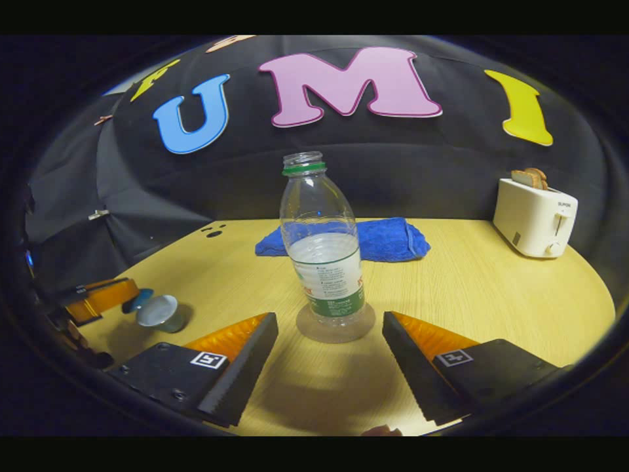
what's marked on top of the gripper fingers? Each finger has a square black-and-white fiducial-style tag on it.
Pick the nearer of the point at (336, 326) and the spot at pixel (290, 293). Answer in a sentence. The point at (336, 326) is closer to the camera.
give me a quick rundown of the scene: A two-fingered gripper with orange inner parts is facing a clear plastic bottle on a light wood table. A crumpled blue cloth lies behind the bottle, a white toaster sits off to the right and a small cup is at the left. Large colorful letters hang on a black backdrop.
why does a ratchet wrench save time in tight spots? It lets you swing the handle back without taking the socket off the fastener.
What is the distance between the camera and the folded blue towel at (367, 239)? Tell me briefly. Close to 0.441 m.
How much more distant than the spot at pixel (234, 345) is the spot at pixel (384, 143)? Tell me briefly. Estimated 0.303 m.
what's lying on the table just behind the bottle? a blue cloth
